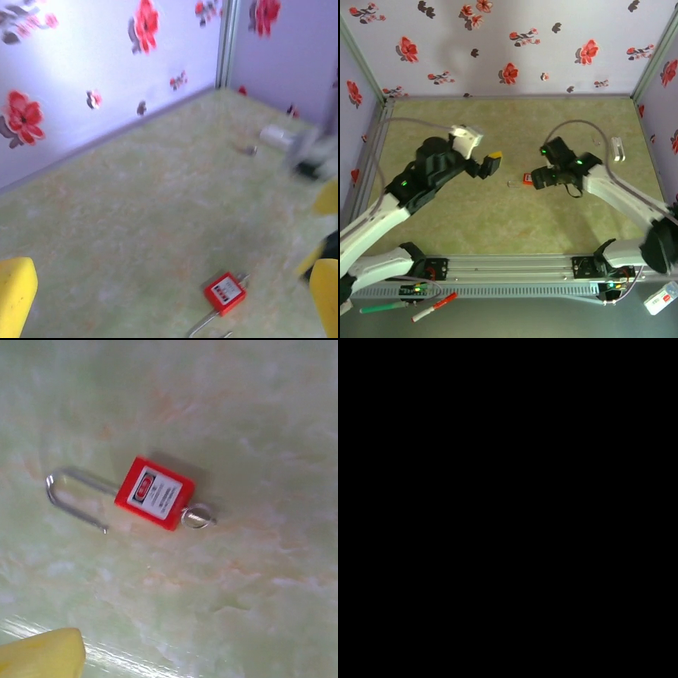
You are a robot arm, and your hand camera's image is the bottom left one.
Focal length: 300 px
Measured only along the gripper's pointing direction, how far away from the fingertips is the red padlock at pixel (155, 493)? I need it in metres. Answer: 0.126m
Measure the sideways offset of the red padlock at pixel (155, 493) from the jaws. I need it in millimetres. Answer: left 42mm
